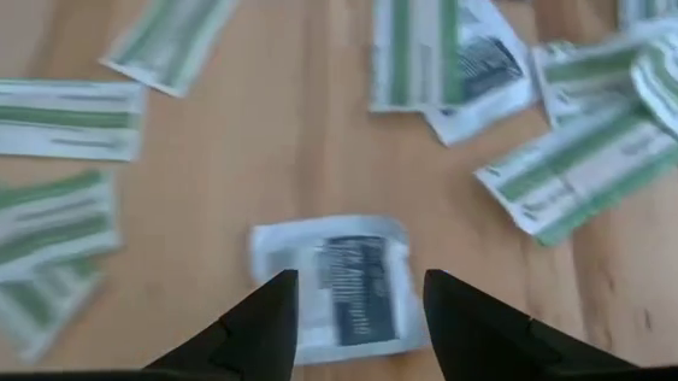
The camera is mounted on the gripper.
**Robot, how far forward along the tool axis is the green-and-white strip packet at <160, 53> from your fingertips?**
Roughly 7.8 cm ahead of the tips.

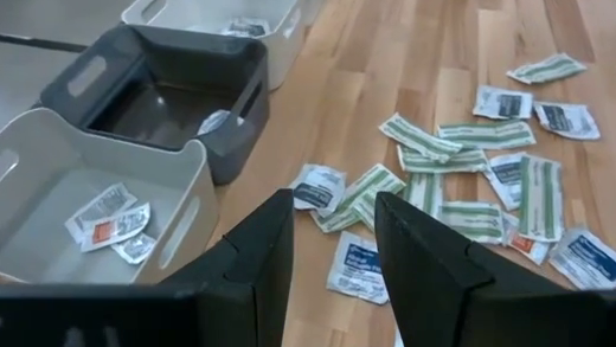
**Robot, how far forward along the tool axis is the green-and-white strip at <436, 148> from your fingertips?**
Roughly 25.8 cm ahead of the tips.

